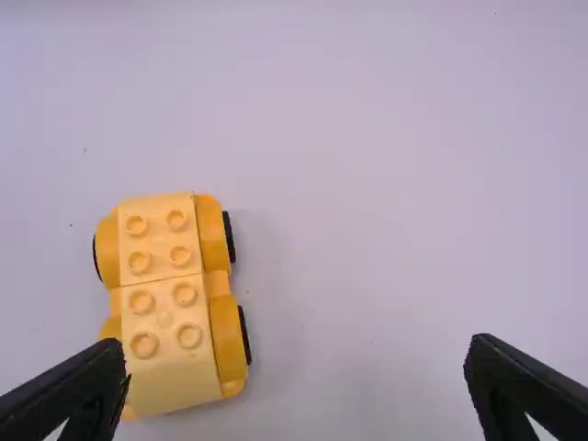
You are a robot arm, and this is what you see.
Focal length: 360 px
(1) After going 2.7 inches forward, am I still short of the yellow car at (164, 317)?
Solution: No.
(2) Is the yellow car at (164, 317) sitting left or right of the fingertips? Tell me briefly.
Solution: To bring the tool in line with the yellow car at (164, 317), nudge it left.
